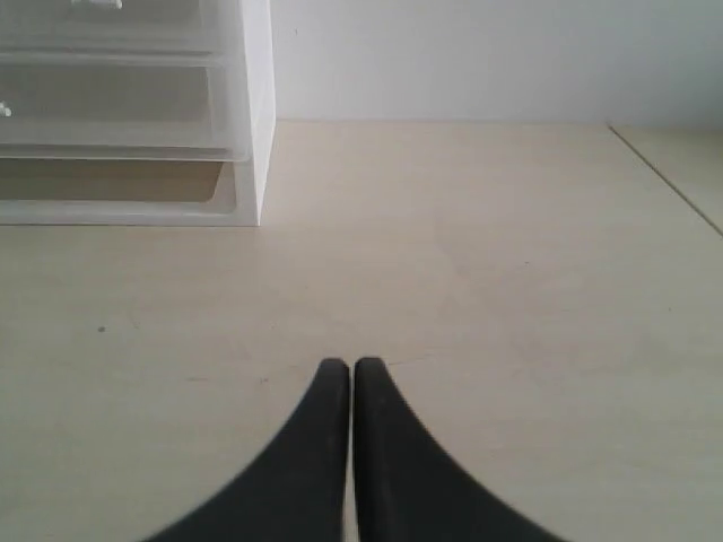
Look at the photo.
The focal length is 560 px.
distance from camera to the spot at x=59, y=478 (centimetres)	27.5
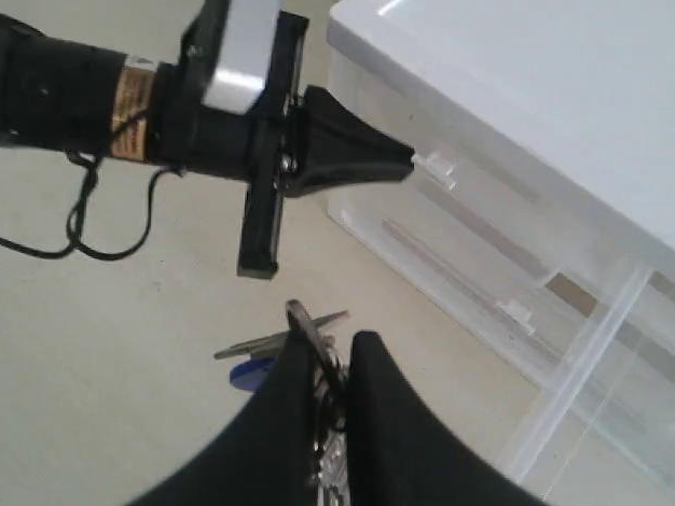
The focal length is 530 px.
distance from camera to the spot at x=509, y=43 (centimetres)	27.6
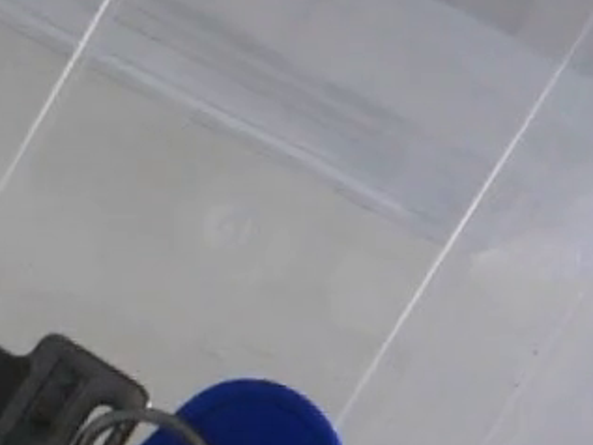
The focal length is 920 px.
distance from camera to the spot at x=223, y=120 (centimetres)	29.8
